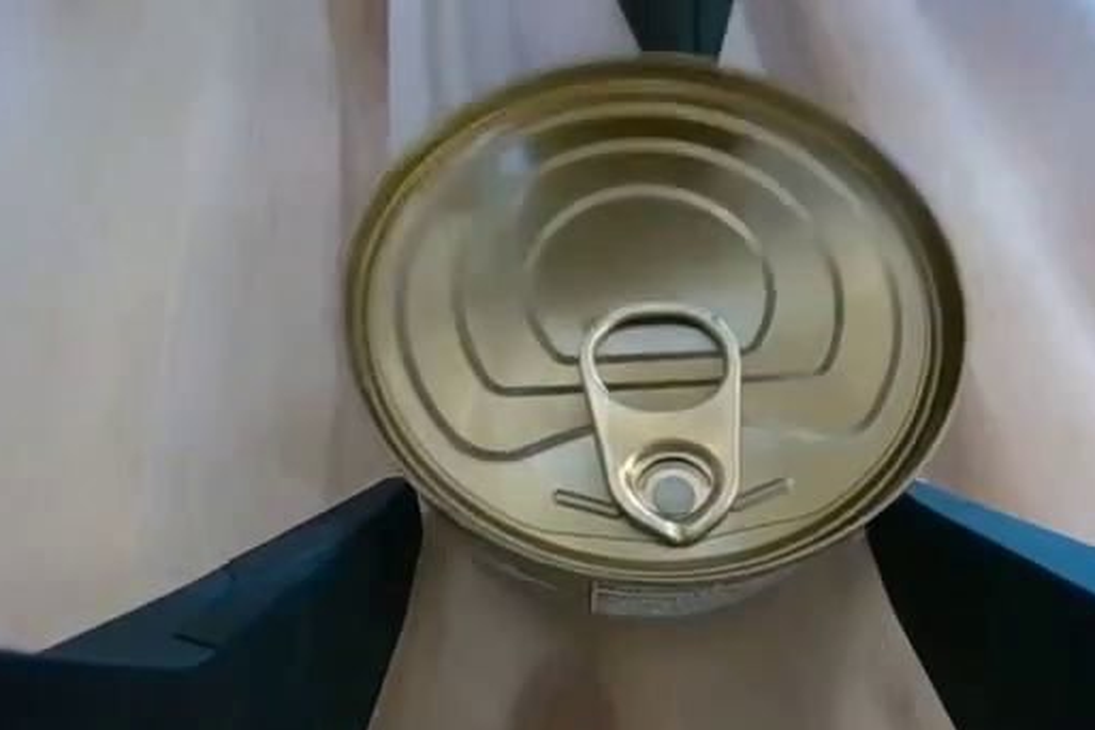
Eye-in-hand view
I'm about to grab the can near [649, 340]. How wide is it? I'd say 3.1 in.
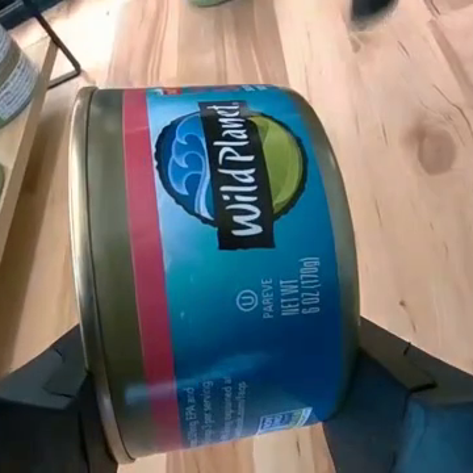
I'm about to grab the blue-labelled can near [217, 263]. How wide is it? I'd say 1.8 in.
